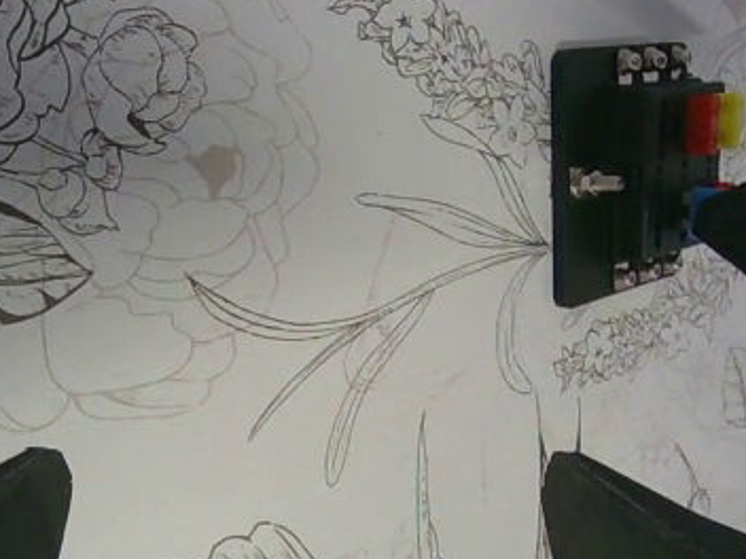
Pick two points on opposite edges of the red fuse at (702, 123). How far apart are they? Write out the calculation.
Actual size ~ 1.9 cm
Endpoints: (702, 96), (702, 155)
Size in pixels = 155 - 96 = 59 px
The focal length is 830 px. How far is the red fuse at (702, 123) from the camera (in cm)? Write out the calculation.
Distance = focal length * actual size / size in pixels = 830 * 1.9 / 59 = 26.7 cm
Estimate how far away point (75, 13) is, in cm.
17.7
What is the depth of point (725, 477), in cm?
38.7
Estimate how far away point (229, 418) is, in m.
0.220
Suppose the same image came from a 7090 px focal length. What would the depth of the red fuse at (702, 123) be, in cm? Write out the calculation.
Distance = focal length * actual size / size in pixels = 7090 * 1.9 / 59 = 228.3 cm
